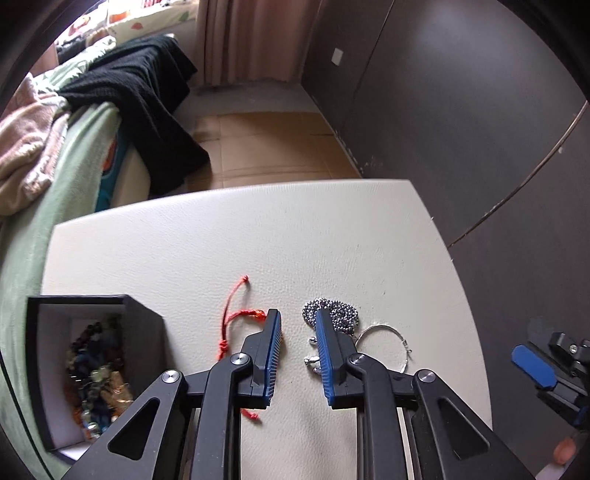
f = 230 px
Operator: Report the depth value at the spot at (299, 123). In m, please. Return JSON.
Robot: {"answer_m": 0.988}
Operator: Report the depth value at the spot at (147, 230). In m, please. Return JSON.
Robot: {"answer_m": 0.164}
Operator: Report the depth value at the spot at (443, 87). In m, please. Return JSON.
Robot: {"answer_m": 0.390}
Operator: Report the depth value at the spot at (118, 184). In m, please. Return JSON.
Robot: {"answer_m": 0.371}
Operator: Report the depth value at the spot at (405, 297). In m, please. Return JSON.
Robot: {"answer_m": 0.181}
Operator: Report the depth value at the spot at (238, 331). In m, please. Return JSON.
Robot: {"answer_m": 0.148}
